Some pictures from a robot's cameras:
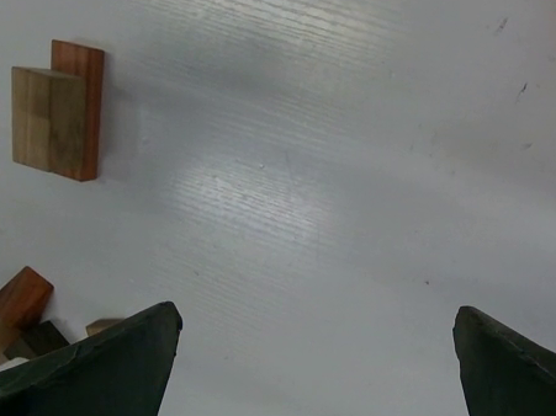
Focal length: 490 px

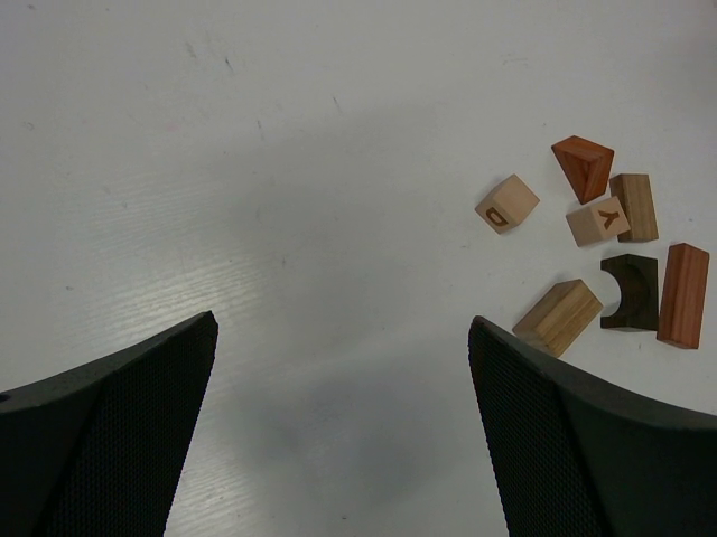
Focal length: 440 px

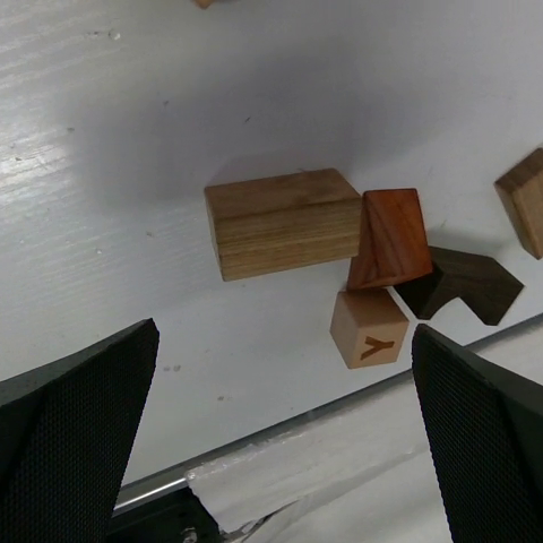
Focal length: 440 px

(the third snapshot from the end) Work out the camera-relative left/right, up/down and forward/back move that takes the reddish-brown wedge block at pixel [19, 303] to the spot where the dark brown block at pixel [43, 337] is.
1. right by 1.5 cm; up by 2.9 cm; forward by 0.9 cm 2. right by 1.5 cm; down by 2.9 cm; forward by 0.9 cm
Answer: 2.
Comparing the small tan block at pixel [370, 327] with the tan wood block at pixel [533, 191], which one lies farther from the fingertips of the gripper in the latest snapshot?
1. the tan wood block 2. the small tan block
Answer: 1.
